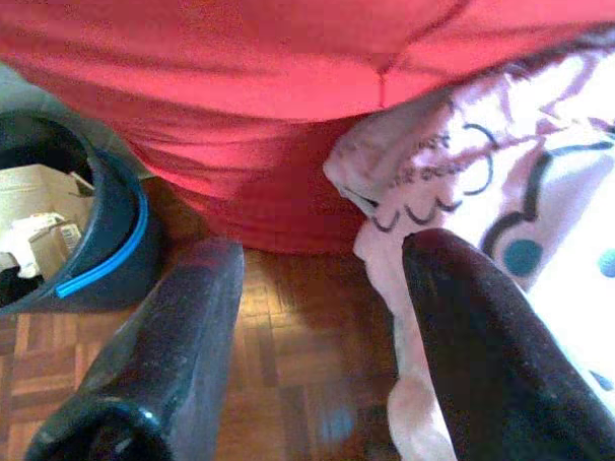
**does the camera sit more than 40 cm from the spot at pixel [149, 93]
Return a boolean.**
False

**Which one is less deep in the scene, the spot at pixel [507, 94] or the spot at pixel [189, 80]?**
spot at pixel [189, 80]

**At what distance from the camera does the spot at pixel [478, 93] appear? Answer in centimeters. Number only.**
30.0

